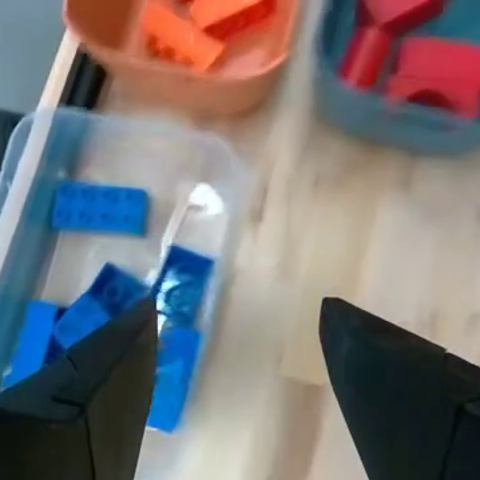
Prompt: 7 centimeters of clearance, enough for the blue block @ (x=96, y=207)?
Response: yes

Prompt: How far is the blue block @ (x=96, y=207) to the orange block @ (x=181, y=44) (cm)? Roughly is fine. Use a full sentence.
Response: The real-world distance between the blue block @ (x=96, y=207) and the orange block @ (x=181, y=44) is approximately 13 centimeters.

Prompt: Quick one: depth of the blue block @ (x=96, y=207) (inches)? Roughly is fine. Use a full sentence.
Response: The blue block @ (x=96, y=207) has a depth from the camera of 12 inches.

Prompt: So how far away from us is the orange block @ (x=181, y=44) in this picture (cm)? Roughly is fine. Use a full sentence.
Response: The orange block @ (x=181, y=44) sits 30 centimeters from the camera.

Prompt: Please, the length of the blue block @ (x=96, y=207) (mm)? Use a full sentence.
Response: The overall length of the blue block @ (x=96, y=207) works out to 66 millimeters.

